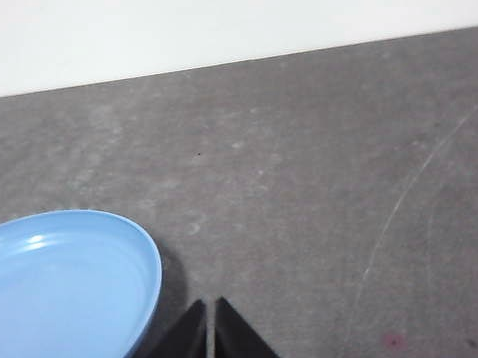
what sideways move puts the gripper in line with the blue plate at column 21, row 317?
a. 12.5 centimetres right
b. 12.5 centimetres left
b. 12.5 centimetres left
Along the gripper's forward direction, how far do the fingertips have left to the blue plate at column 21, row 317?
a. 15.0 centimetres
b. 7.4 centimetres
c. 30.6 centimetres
a. 15.0 centimetres
